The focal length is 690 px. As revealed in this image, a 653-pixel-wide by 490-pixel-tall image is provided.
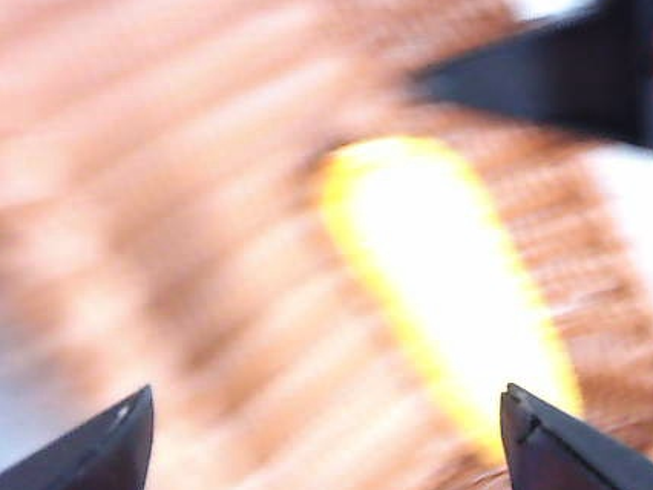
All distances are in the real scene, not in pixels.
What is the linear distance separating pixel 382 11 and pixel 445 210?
89 mm

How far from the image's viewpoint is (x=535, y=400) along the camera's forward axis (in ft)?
0.411

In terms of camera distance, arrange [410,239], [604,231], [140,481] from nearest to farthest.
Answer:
[140,481], [410,239], [604,231]

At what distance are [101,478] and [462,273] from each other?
0.220 metres

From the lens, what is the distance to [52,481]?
96 mm

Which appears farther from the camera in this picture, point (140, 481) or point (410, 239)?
point (410, 239)

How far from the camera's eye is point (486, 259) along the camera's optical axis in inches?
12.30

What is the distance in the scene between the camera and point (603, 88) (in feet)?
0.764

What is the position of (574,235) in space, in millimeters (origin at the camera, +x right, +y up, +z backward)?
(119, 5, -335)

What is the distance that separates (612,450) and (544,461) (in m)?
0.019

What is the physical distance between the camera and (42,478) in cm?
9.5

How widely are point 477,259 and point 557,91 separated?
0.290ft

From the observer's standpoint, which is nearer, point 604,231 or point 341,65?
point 341,65

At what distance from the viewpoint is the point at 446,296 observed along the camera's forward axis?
30.2 cm

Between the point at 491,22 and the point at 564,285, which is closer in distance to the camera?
the point at 491,22

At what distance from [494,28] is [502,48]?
4.9cm

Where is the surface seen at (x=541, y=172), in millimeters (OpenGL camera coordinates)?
(101, 34, -329)

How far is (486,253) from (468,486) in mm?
107

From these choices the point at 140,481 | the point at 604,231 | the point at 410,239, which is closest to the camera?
the point at 140,481

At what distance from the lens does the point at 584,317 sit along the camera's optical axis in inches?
13.55

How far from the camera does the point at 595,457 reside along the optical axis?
0.102 meters

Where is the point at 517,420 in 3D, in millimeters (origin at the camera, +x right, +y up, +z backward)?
(35, -32, -127)

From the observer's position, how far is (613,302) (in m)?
0.339
